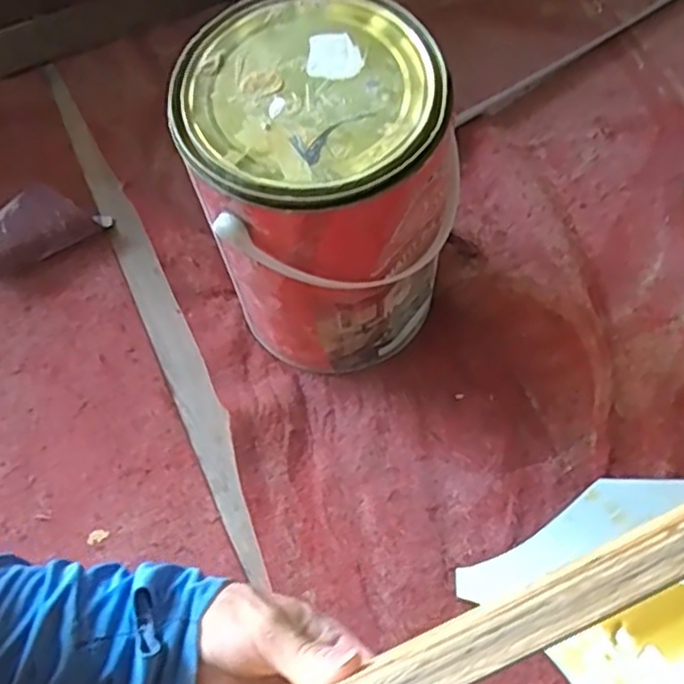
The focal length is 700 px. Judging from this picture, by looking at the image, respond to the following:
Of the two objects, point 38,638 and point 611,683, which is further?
point 611,683

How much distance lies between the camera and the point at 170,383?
61.7cm

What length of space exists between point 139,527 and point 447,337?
305 millimetres

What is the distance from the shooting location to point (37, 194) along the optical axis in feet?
2.186

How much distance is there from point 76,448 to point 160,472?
0.077m

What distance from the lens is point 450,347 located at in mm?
621

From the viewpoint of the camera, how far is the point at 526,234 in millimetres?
664

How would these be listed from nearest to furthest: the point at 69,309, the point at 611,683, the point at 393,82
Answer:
the point at 393,82 → the point at 611,683 → the point at 69,309

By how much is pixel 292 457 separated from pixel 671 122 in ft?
1.718

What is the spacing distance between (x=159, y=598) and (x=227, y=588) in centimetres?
3.8

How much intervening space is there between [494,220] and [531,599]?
17.03 inches

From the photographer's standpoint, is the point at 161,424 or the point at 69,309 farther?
the point at 69,309

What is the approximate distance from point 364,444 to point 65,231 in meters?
0.344

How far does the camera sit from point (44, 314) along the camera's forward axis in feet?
2.161

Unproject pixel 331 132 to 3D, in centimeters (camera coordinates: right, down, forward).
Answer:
(-0.6, -12.6, 42.2)

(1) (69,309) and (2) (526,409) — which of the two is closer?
(2) (526,409)

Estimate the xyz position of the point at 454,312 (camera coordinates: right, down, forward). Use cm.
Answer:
(10.3, -2.7, 63.6)

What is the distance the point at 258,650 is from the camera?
36.3 centimetres

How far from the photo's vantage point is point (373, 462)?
0.577 m

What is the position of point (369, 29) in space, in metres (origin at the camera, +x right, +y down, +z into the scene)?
(0.018, -0.200, 0.450)

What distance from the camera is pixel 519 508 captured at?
21.85 inches

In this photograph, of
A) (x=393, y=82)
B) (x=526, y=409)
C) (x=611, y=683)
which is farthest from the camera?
(x=526, y=409)

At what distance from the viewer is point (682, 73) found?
0.750 meters
